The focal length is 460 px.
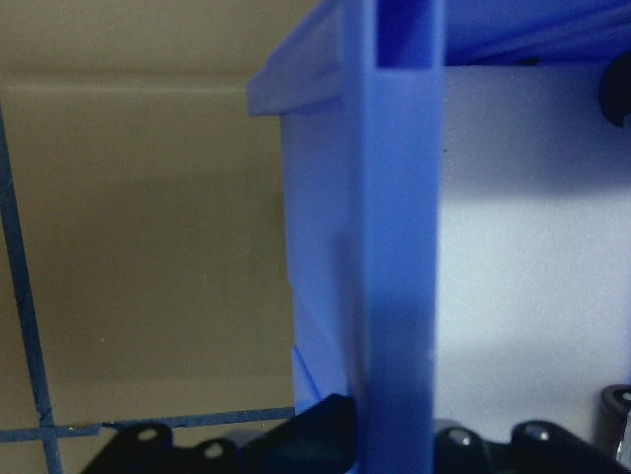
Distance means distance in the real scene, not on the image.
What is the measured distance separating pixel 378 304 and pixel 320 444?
0.114ft

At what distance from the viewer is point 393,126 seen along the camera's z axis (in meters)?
0.074

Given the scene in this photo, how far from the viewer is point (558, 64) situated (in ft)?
0.593

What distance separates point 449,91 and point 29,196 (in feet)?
0.828

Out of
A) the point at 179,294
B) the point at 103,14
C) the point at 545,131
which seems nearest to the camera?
the point at 545,131

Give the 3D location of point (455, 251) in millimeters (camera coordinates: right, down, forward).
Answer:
(57, 6, 191)

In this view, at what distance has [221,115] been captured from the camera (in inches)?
11.19

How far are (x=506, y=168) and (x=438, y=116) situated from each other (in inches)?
4.96

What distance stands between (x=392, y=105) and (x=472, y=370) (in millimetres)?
166

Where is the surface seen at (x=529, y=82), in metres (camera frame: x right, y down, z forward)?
(0.083, -0.061, 0.181)

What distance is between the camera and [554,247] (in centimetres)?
19.6

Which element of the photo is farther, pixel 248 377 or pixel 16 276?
pixel 248 377

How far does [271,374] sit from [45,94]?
0.764 feet

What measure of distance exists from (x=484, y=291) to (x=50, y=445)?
12.42 inches

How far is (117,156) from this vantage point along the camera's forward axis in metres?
0.281

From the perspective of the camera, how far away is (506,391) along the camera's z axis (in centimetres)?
21.1

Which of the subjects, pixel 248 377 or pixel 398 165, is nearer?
pixel 398 165

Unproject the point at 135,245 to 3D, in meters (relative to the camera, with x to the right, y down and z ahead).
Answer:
(-0.119, 0.006, 0.296)

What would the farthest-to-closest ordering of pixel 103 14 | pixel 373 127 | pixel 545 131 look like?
pixel 103 14 → pixel 545 131 → pixel 373 127

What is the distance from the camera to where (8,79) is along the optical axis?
0.262m

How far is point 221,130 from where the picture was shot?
0.286 metres

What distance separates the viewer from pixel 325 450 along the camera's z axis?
0.094 meters

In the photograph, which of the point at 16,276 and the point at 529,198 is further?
the point at 16,276
